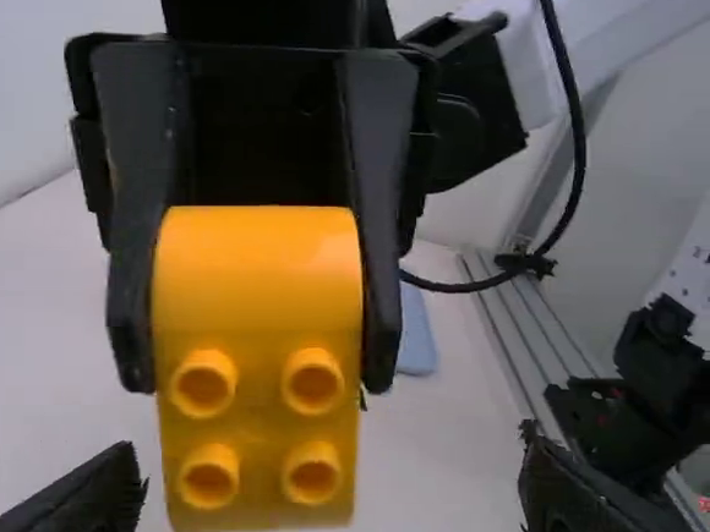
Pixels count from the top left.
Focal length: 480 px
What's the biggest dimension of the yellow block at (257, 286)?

Physically, the yellow block at (257, 286) is about 5.5 centimeters in length.

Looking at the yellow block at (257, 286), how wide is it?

To fit around the yellow block at (257, 286), the fingers should spread 3.1 centimeters.

